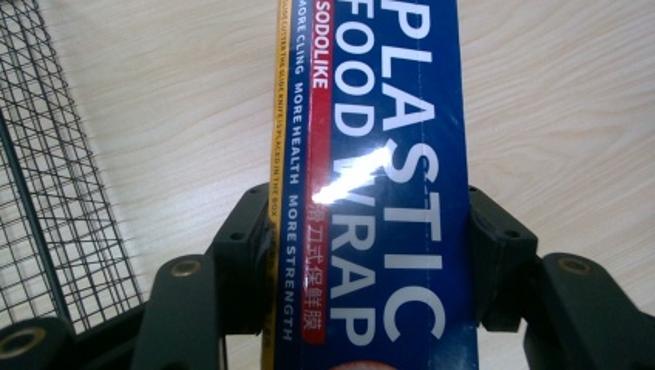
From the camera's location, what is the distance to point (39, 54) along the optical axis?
0.779 feet

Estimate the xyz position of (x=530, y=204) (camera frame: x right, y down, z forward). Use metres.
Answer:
(0.158, 0.015, 0.260)

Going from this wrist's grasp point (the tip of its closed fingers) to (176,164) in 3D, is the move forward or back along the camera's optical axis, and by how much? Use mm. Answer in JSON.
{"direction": "forward", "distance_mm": 125}

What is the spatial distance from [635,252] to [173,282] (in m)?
0.34

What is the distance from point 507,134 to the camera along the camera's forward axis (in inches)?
10.39

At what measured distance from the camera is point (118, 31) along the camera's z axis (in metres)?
0.24

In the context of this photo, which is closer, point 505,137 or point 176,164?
point 176,164

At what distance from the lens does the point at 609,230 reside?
264 millimetres

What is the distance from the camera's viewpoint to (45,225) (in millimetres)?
226

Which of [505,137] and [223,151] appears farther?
[505,137]

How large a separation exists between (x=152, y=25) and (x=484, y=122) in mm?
264

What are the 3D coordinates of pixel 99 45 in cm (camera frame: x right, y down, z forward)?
(-16.6, -10.2, 24.2)

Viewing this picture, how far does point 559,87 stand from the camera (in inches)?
10.73

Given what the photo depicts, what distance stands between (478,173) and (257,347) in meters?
0.21

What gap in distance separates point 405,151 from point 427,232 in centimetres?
2.1

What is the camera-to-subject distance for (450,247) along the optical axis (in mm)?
82

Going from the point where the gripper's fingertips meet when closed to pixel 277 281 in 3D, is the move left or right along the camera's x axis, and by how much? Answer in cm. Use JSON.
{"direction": "left", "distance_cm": 2.1}

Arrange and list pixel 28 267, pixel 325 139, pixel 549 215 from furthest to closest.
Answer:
pixel 549 215
pixel 28 267
pixel 325 139

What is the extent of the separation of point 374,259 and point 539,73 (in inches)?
10.83

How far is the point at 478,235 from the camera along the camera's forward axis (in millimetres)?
80

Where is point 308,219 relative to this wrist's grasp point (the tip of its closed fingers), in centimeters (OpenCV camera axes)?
(-1.4, 0.1, -3.3)

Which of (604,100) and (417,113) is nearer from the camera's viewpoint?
(417,113)

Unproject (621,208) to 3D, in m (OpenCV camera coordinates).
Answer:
(0.236, 0.019, 0.267)

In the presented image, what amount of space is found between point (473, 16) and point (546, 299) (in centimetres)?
27.4

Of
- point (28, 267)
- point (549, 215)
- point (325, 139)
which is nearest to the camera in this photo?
point (325, 139)

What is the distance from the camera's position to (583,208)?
263mm

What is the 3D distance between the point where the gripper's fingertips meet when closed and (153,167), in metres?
0.18
